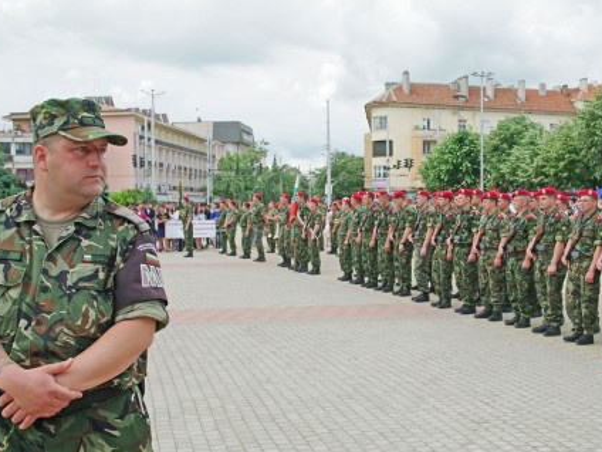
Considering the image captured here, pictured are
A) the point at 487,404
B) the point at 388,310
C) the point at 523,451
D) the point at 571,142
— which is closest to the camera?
the point at 523,451

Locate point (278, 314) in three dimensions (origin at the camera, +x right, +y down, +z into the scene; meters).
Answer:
(-0.35, 1.43, 12.26)

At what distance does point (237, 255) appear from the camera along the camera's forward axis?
1078 inches

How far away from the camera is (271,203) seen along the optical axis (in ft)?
83.7

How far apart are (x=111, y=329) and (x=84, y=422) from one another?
12.7 inches

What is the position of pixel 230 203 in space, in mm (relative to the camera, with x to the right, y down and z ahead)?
(-2547, -795, 27865)

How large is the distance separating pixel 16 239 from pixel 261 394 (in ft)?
15.6

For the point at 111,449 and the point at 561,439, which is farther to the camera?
the point at 561,439

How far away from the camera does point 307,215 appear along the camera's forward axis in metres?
20.6

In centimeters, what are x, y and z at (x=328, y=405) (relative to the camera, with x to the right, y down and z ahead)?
(24, 157, 660)

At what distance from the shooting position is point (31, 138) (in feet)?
9.05

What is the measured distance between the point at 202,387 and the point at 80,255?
505 cm

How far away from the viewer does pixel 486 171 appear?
63.5 metres

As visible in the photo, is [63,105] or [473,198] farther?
[473,198]

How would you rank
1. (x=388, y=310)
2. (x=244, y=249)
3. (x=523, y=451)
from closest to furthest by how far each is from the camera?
(x=523, y=451) → (x=388, y=310) → (x=244, y=249)

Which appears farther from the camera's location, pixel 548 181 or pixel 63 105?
pixel 548 181

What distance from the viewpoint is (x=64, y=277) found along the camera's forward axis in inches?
100

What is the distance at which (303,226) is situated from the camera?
67.0 feet

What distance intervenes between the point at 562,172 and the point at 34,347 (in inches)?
1836

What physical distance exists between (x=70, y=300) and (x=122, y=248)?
25 cm

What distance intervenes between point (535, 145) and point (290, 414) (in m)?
52.0

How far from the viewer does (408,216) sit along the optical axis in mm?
14904

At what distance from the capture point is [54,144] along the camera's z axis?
2.66m
